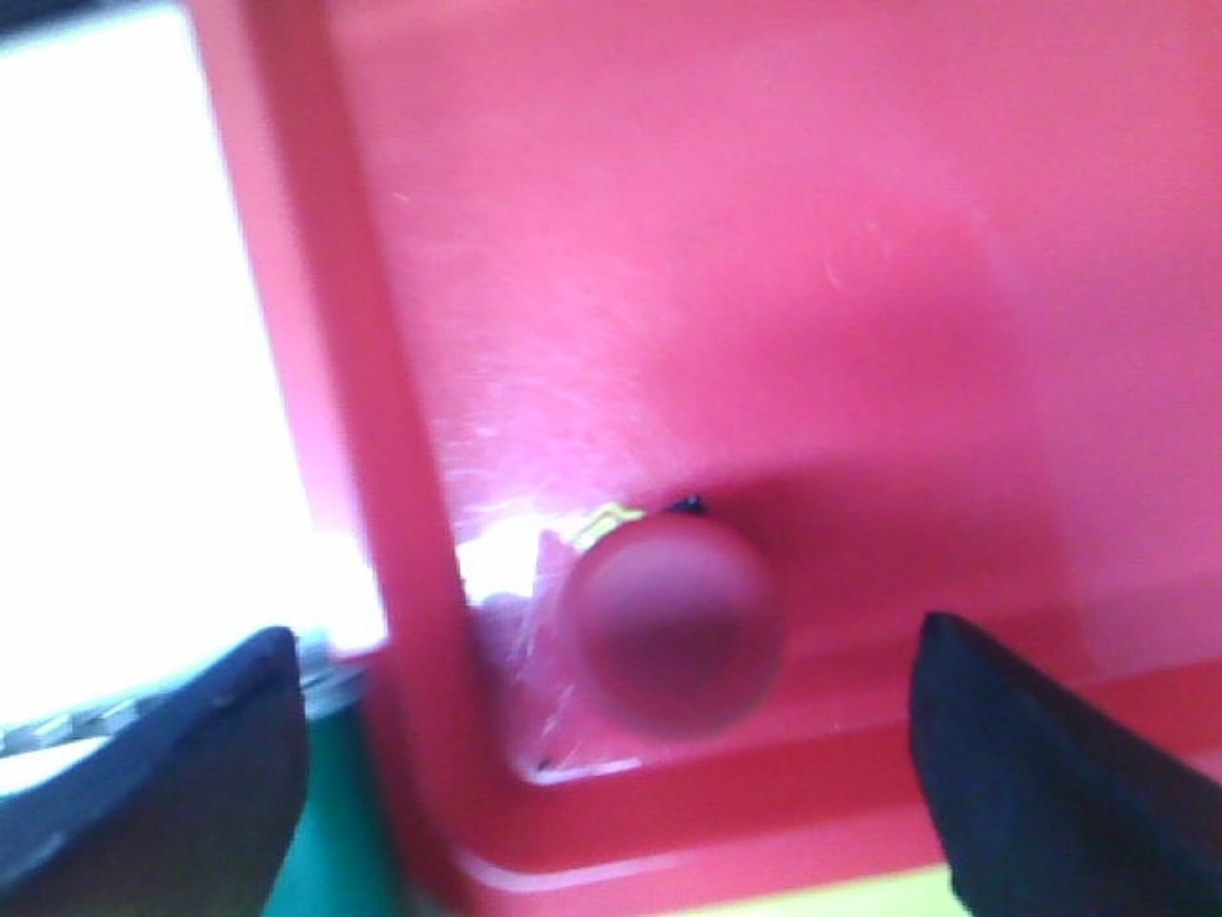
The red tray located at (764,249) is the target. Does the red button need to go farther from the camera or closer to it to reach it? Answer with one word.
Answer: farther
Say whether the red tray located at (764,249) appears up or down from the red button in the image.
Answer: up
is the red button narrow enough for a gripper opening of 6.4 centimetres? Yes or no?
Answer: yes
